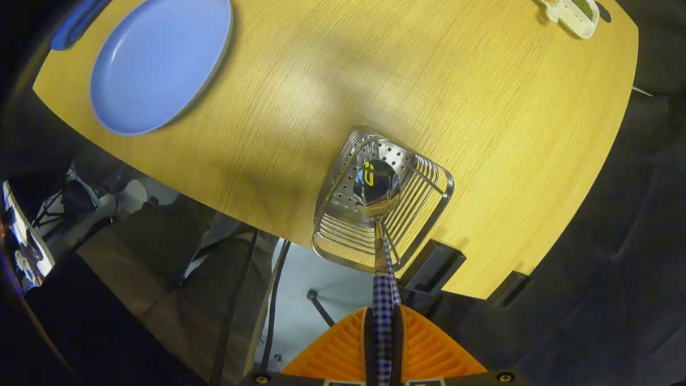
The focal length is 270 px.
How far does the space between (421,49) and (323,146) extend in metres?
0.154

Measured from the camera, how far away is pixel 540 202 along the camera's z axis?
0.284 meters

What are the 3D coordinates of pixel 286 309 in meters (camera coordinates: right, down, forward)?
(-0.306, 0.662, 1.207)

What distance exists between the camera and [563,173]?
0.876ft

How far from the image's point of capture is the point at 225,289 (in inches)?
19.04

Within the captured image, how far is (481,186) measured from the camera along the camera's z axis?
0.280 m

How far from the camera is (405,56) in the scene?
229mm

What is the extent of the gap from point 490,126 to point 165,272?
614mm

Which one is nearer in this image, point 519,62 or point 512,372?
point 512,372

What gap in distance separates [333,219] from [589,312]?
699 mm

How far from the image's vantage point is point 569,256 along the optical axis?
17.83 inches

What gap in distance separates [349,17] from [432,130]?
16.5cm

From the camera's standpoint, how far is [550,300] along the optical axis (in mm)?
470

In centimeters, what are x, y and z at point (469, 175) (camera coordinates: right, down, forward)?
(14.2, -2.4, 27.6)

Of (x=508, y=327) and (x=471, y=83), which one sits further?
(x=508, y=327)

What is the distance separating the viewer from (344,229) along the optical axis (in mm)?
300

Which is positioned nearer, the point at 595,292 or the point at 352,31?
the point at 352,31
